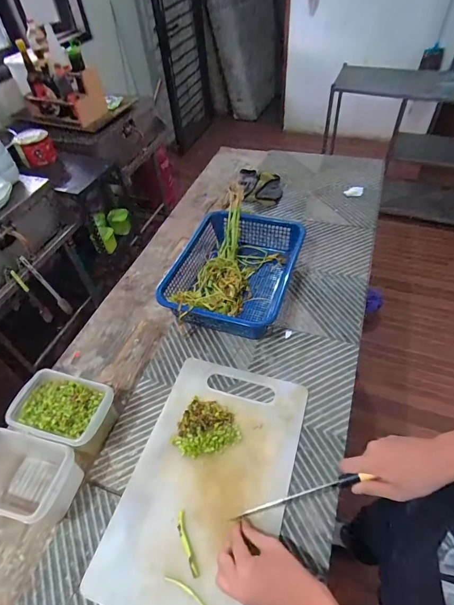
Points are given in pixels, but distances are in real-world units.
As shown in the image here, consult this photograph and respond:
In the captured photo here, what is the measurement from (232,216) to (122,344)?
0.413 m

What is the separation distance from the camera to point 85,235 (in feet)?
5.149

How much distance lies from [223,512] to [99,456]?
0.755 feet

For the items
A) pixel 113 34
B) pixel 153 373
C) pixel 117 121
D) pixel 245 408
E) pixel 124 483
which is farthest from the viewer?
pixel 113 34

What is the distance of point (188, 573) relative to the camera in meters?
0.478

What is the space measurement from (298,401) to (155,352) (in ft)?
1.005

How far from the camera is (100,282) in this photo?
5.777ft

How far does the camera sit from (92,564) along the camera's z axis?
0.495 metres

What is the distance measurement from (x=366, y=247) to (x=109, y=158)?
1.382m

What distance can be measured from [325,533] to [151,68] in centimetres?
256.3

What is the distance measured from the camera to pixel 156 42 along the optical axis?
6.879 ft

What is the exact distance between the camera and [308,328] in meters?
0.744

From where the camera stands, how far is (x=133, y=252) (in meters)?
1.880

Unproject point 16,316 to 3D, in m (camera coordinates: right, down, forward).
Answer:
(-0.784, 0.052, 1.300)

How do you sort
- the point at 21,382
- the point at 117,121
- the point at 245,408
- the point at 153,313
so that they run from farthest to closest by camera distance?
1. the point at 117,121
2. the point at 21,382
3. the point at 153,313
4. the point at 245,408

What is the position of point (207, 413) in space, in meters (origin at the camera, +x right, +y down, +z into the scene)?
(-0.034, 0.195, 0.608)

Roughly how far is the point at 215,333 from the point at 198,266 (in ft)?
0.637

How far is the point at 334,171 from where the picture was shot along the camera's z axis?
1149 millimetres

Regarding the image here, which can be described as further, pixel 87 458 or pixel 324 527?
pixel 87 458

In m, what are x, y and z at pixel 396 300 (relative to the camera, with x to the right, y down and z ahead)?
(0.985, -0.008, 2.038)

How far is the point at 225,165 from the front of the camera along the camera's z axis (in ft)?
3.862

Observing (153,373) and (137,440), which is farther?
(153,373)

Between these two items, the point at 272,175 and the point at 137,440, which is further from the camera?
the point at 272,175
